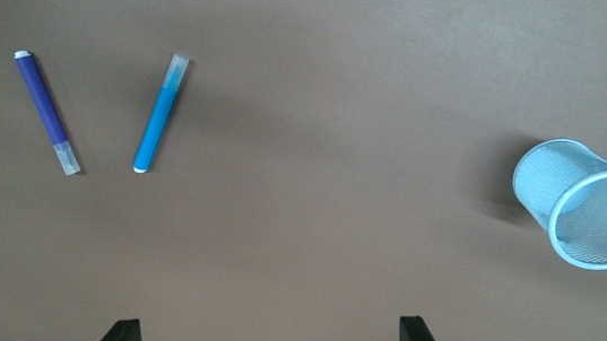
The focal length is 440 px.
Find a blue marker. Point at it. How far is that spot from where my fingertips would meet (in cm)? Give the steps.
Where the fingertips would meet: at (271, 324), depth ≈ 16.4 cm
Blue marker: at (27, 64), depth ≈ 43.1 cm
Ahead = object depth - fingertip depth = 43.1 - 16.4 = 26.7 cm
Right of the fingertips ≈ -26.0 cm
Down from the fingertips ≈ -16.0 cm
Total distance = √(ahead² + right² + down²) = √(26.7² + (-26.0)² + (-16.0)²) = 40.6 cm
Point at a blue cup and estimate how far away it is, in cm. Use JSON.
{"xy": [597, 209], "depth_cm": 41.4}
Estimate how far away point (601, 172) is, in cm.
34.1
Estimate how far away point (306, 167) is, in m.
0.457
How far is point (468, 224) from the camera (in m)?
0.465
